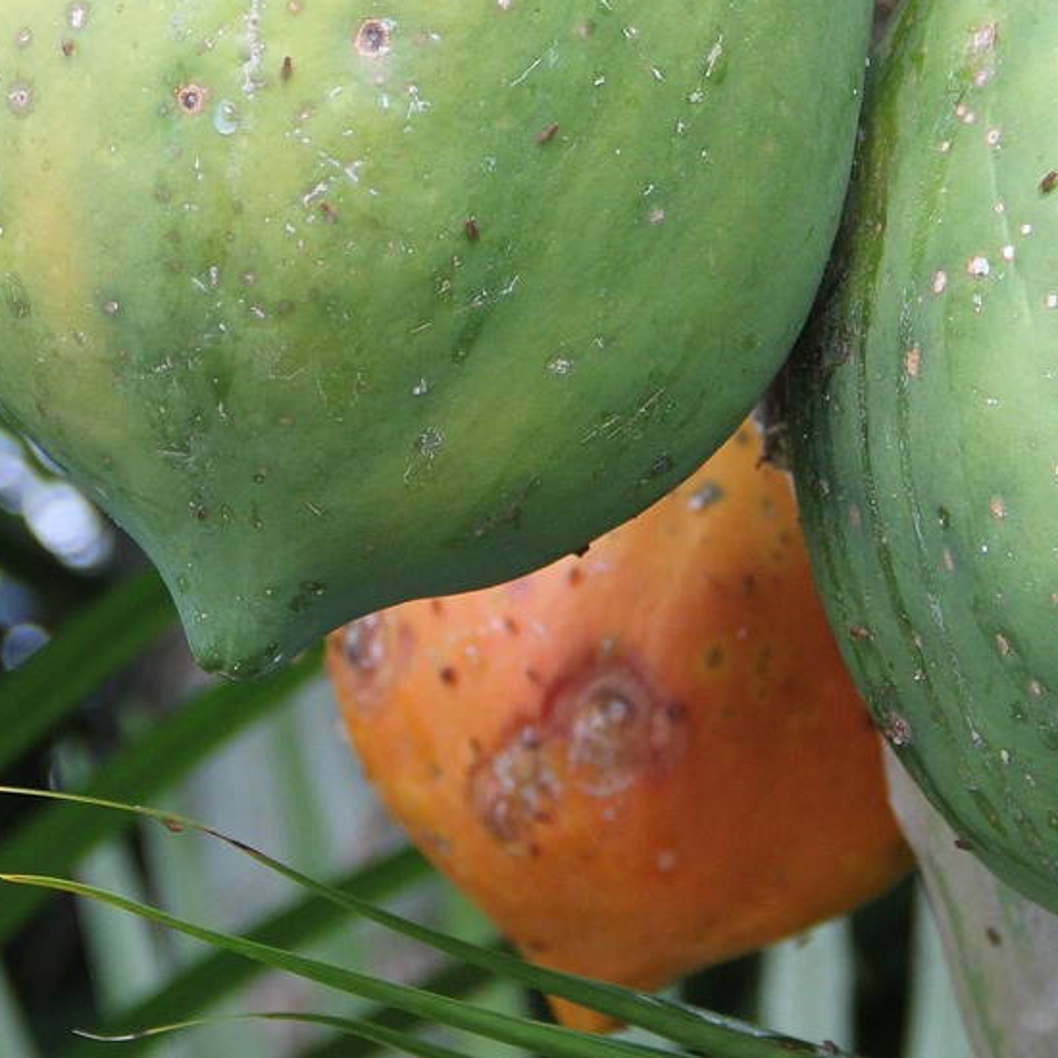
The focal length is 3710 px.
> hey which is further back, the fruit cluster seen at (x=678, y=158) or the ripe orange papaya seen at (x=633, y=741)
the ripe orange papaya
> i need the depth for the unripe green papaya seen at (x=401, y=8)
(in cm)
approx. 49.6 centimetres
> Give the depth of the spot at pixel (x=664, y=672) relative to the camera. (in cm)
approx. 63.0 centimetres
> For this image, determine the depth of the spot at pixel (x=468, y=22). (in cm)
approx. 49.8 centimetres
